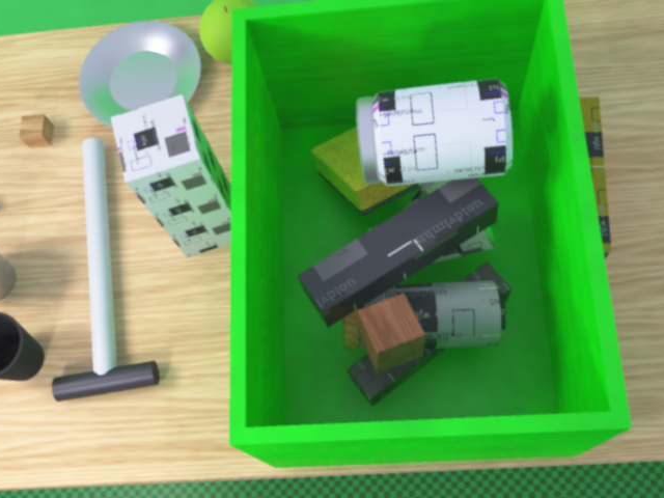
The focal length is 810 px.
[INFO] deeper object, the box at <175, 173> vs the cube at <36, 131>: the cube
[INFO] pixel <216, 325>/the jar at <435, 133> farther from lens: pixel <216, 325>
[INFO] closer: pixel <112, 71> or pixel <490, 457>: pixel <490, 457>
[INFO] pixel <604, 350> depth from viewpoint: 61.8 centimeters
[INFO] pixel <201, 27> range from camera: 94.8 centimeters
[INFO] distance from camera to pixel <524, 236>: 88.2 centimeters
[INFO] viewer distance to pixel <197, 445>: 84.2 centimeters
